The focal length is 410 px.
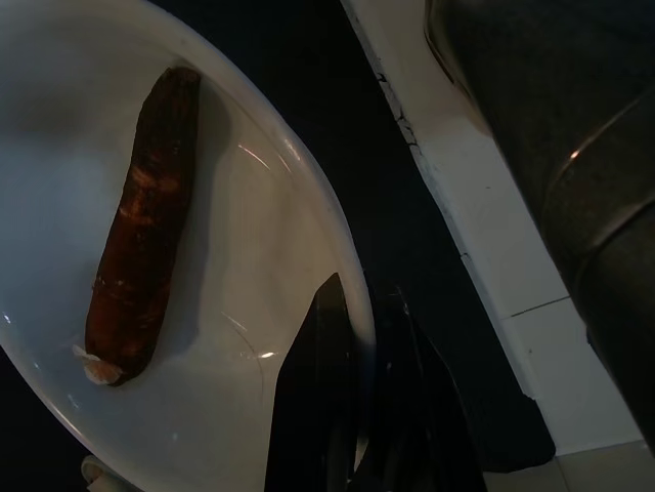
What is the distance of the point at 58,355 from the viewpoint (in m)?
0.152

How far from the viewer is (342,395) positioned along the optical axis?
0.068m

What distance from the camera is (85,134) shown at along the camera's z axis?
13.0cm

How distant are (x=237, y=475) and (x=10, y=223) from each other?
0.117m

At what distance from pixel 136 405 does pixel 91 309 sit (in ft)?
0.129

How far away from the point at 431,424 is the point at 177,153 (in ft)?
0.302

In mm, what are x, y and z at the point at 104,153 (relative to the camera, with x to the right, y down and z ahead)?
(-73, -31, 133)

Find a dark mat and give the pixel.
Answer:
(348, 144)

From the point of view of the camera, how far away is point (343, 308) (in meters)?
0.079

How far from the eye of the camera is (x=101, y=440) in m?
0.144

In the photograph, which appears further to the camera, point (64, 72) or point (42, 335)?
point (42, 335)

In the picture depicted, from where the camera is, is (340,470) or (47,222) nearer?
(340,470)

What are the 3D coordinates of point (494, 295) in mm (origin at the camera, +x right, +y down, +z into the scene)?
(188, 55, 460)

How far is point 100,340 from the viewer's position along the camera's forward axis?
14.5 centimetres

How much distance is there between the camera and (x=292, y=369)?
7.2cm

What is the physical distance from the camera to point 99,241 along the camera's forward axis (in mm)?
149

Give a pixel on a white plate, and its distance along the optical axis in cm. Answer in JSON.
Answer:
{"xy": [257, 257], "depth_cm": 12.5}

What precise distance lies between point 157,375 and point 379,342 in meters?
0.112

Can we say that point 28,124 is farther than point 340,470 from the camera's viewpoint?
Yes
